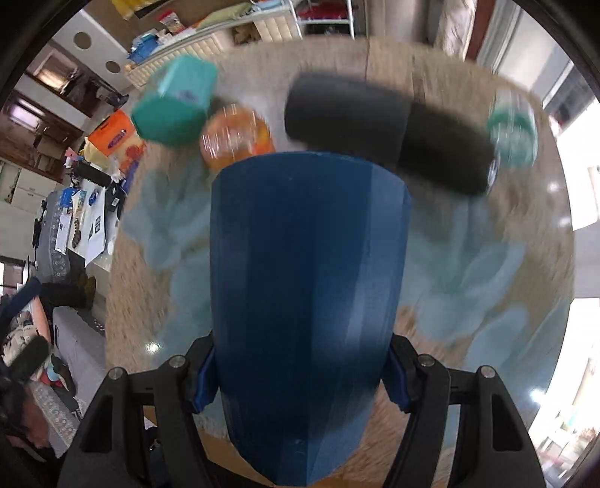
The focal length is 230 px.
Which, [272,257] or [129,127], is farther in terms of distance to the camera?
[129,127]

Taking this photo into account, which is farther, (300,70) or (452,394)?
(300,70)

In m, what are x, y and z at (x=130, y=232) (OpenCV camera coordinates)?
(-0.249, -0.034, 0.265)

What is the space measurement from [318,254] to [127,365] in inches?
14.31

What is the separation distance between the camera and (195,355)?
0.265 feet

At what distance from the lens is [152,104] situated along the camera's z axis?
17.0cm

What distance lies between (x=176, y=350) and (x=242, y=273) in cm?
23.1

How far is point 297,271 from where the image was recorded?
6.0cm

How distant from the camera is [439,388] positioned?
58mm

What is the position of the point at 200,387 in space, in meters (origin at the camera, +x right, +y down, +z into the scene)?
(-0.036, 0.046, 0.066)

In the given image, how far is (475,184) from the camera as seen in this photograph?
13.7 centimetres

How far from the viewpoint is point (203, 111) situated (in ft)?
0.67

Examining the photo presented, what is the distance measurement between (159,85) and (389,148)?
0.25 metres

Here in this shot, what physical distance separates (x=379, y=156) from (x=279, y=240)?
13.6 centimetres

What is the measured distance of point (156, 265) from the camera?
245 millimetres

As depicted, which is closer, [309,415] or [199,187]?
[309,415]

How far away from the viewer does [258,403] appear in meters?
0.07
